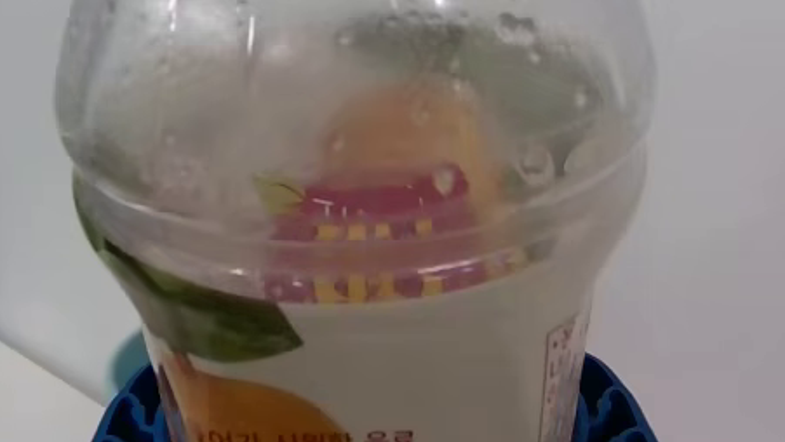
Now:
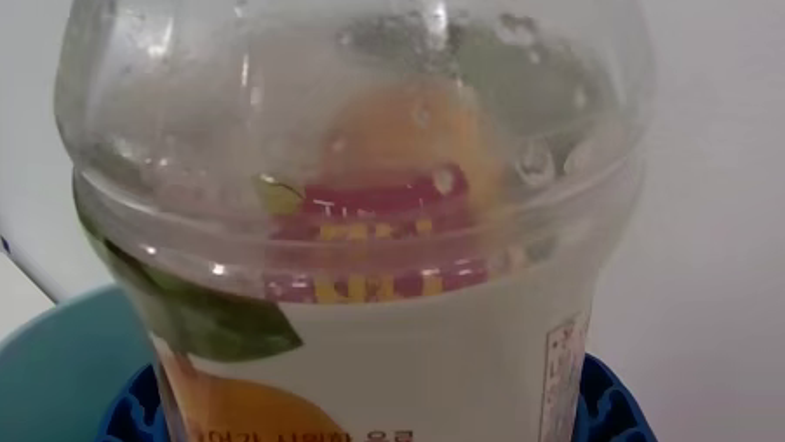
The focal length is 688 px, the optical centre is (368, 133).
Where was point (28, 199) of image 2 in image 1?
[32, 274]
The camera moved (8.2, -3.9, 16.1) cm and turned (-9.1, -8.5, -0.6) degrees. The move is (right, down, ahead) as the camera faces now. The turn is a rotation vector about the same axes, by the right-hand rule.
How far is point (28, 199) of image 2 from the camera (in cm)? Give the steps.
In image 1: (32, 274)
Lens distortion: small
Corrected for the turn = (32, 274) rotated by (9.1, 8.5, 0.6) degrees = (155, 155)
Parallax in x = 155 − 28 = 127 px
Pixels from centre = 155 − 368 = -213 px
Depth = (focal length × move right − pixels from centre × move ahead) ÷ parallax = (688 × 8.2 − (-213) × 16.1) ÷ 127 = (5641.6 − (-3429.3)) ÷ 127 = 9070.9 ÷ 127 = 71.4 cm
